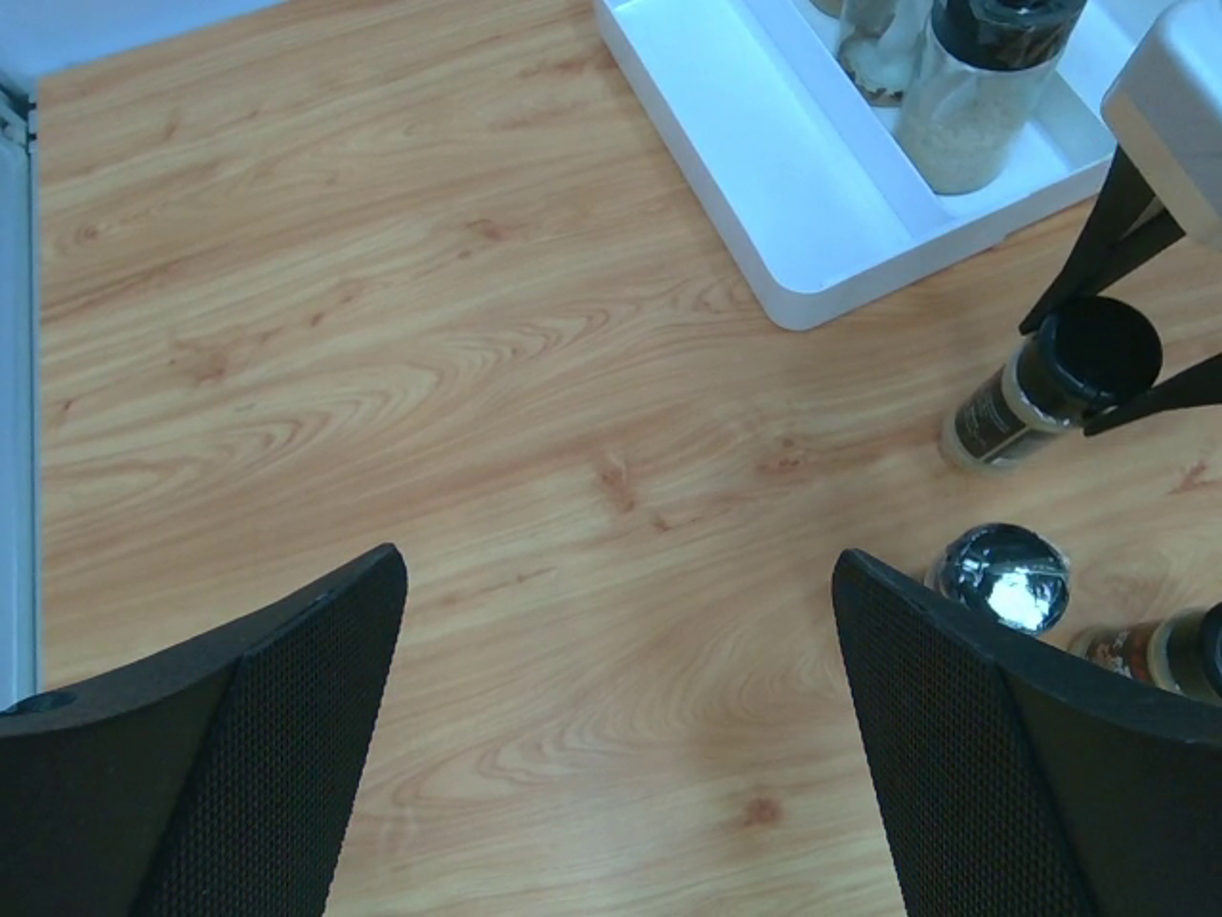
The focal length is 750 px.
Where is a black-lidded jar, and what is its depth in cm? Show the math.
Position in the image: (1093, 354)
Opposite edges: (1022, 344), (1071, 428)
Size in pixels = √((1071 - 1022)² + (428 - 344)²) = 97 px
Physical size ≈ 3.6 cm
Depth = focal length · physical size / size in pixels = 750 · 3.6 / 97 = 27.8 cm
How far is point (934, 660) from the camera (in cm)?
10.1
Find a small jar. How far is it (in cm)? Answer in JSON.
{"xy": [990, 56], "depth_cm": 32.9}
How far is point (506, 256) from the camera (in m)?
0.44
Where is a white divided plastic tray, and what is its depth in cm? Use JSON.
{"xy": [825, 214], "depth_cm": 42.3}
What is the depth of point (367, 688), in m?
0.13
